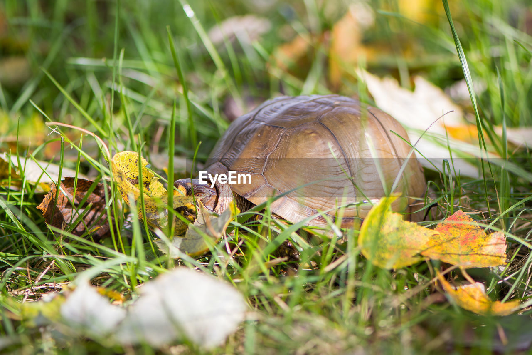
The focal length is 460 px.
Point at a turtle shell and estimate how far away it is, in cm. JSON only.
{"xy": [320, 159], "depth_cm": 29.5}
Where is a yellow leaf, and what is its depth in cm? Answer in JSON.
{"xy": [149, 191], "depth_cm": 25.3}
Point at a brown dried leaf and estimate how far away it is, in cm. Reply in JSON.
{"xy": [76, 208], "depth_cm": 27.9}
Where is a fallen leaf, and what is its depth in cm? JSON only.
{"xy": [148, 313], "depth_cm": 18.2}
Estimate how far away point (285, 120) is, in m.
0.311
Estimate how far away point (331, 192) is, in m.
0.295
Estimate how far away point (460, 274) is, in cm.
24.5
